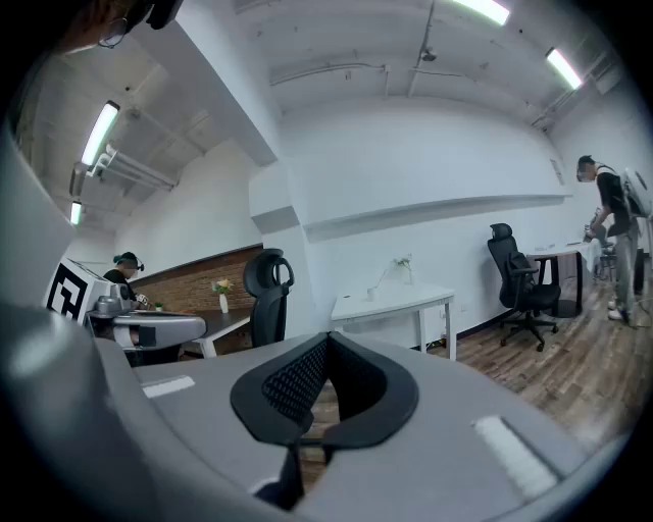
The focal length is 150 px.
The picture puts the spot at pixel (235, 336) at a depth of 1.6 m.
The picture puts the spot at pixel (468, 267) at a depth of 1.3 m.
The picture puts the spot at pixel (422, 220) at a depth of 1.4 m.
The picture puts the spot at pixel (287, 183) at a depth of 1.3 m.
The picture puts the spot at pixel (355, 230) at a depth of 1.5 m.
